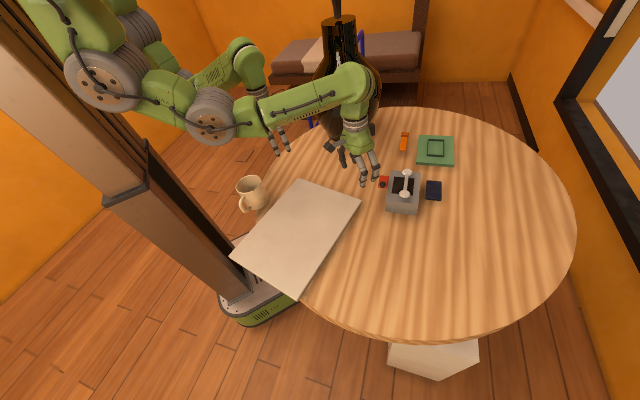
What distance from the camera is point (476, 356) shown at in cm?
66.1

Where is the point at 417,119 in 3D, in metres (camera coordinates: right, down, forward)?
(0.413, -0.341, 1.035)

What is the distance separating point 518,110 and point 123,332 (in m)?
3.338

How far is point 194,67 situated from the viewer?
293.3cm

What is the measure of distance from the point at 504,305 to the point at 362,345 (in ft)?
2.747

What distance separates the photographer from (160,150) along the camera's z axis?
2.664m

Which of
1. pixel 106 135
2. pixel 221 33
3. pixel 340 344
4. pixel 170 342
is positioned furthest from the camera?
pixel 221 33

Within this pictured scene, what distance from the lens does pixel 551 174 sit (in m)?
0.743

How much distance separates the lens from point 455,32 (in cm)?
233.4

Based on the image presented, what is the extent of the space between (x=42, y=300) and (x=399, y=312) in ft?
7.855

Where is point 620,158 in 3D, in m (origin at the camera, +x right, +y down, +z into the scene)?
(1.380, -0.191, 1.123)

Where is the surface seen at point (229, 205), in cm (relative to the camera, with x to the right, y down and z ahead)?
(-73.2, 4.4, 197.8)

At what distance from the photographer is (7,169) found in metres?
1.657

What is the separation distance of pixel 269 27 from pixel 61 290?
3079mm

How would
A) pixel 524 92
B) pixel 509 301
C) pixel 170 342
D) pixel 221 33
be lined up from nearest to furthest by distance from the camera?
pixel 509 301 < pixel 170 342 < pixel 524 92 < pixel 221 33

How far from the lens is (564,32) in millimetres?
1595

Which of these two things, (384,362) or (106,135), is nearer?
(106,135)

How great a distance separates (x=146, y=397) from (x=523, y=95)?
329.5 centimetres

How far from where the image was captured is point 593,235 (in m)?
1.137

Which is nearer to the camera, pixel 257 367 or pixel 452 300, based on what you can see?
pixel 452 300

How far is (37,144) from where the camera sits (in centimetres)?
177.6

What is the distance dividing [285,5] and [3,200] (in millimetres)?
2878
